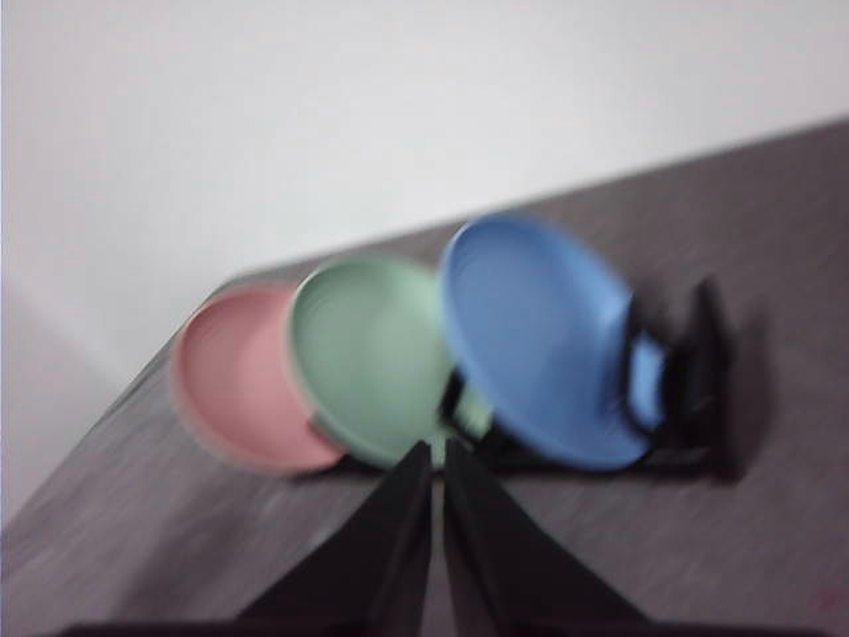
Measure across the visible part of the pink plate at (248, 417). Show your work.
True size ≈ 17.6 cm
Edge pixels: (221, 294), (273, 471)
Size in pixels = √((273 - 221)² + (471 - 294)²) = 184 px
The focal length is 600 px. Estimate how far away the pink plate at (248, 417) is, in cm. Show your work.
Depth = focal length · true size / size in pixels = 600 · 17.6 / 184 = 57.4 cm
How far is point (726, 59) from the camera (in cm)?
62.1
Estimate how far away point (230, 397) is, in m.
0.54
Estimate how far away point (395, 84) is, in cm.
76.0
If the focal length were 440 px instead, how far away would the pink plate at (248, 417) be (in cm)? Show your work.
Depth = focal length · true size / size in pixels = 440 · 17.6 / 184 = 42.1 cm
